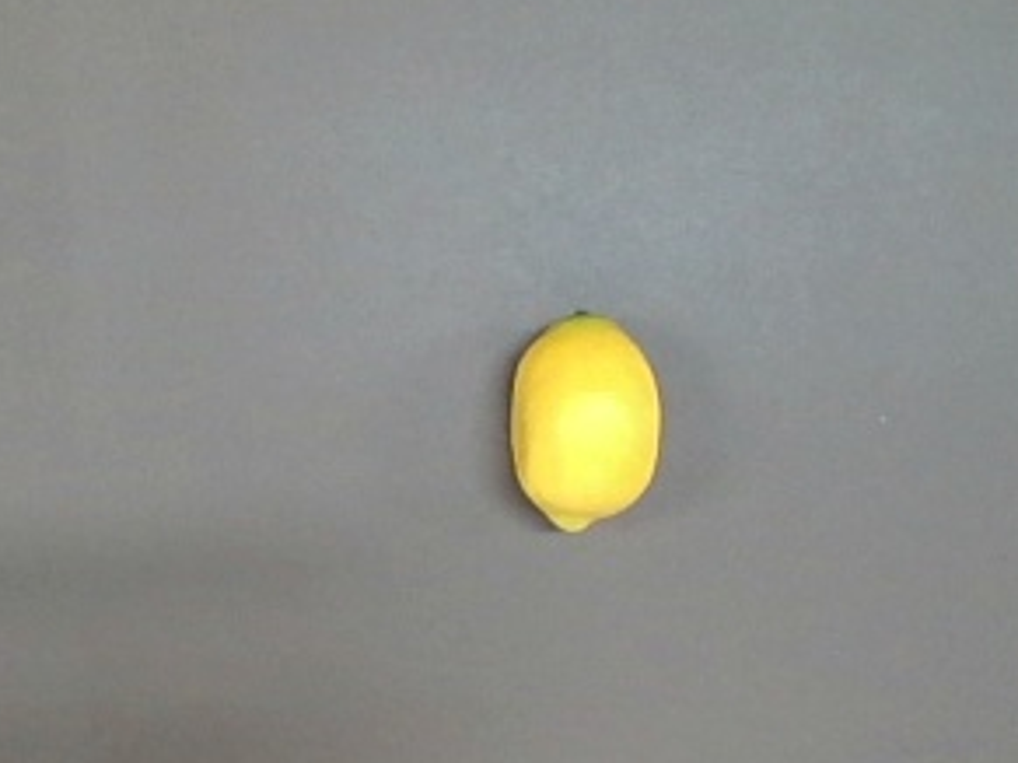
Based on the photo, the length of the lemon is estimated at 8.8 centimeters.
The physical width of the lemon comes out to 6.0 centimeters.
